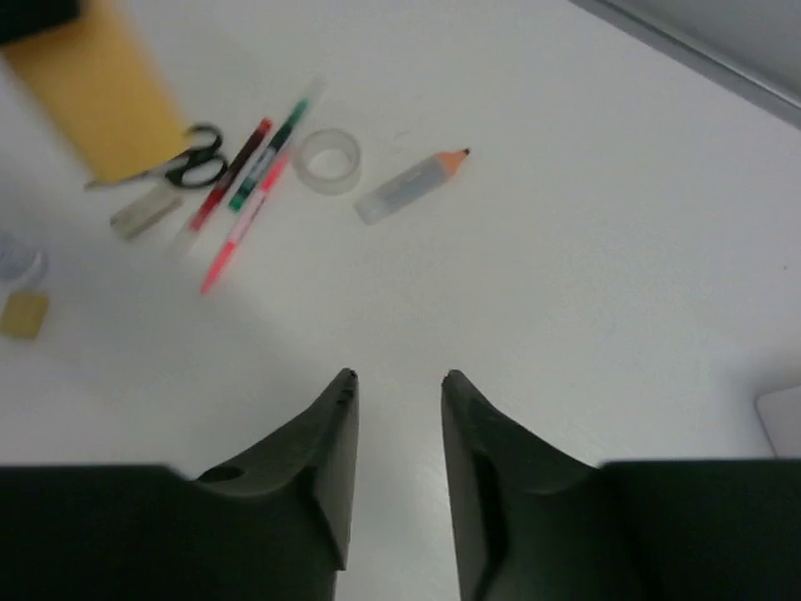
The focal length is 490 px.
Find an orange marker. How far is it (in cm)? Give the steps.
Location: (429, 174)
Opposite edges: (359, 215), (469, 150)
Apparent size = √((469 - 359)² + (215 - 150)²) = 128 px
Physical size ≈ 10.7 cm
Depth = focal length · physical size / apparent size = 490 · 10.7 / 128 = 41.0 cm
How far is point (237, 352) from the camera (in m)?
0.35
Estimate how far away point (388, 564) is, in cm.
31.3
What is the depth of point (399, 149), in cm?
40.7
